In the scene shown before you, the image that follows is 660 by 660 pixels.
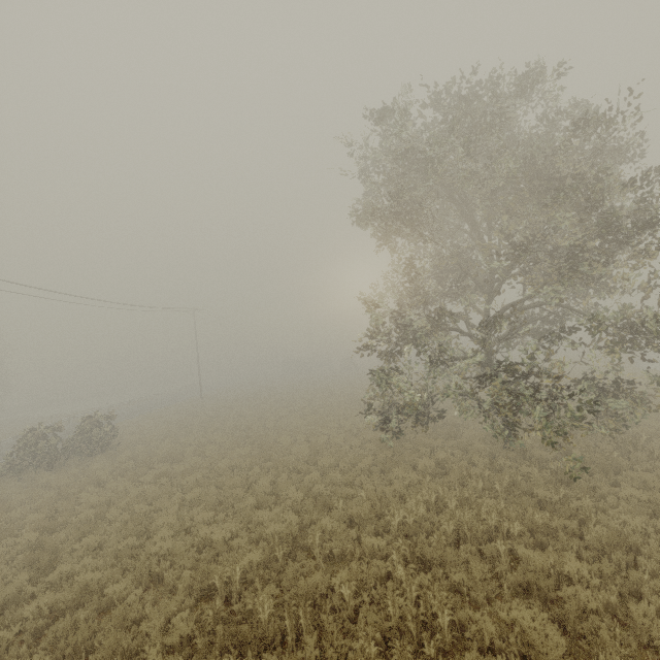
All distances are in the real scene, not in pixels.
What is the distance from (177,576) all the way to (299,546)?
3070 mm

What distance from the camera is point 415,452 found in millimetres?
14664

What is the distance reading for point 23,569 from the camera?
948 cm

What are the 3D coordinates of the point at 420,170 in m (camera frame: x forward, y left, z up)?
(13.34, -3.65, 6.44)

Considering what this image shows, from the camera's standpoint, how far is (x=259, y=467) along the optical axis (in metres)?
14.9

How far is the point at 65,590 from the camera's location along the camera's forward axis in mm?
7930

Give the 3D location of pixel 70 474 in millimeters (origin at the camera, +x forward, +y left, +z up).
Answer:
(17203, 13521, -7553)

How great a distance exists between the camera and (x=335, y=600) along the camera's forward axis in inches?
264

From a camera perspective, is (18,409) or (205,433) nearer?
(205,433)

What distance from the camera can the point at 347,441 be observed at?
1709cm

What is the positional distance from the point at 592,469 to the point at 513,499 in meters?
3.42

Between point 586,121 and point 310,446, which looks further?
point 310,446

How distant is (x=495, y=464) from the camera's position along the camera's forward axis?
1159 cm

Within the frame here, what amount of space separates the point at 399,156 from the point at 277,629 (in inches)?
545

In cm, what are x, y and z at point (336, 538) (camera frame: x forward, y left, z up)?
(864, -18, -547)

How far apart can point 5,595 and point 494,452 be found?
1563 centimetres

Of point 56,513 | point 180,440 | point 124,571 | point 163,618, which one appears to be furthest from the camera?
point 180,440

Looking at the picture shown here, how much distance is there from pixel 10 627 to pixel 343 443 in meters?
12.4

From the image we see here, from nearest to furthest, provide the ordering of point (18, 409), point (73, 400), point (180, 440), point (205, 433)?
point (180, 440) < point (205, 433) < point (18, 409) < point (73, 400)

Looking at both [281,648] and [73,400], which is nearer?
[281,648]

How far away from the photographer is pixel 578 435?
1388 cm

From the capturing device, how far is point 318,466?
579 inches
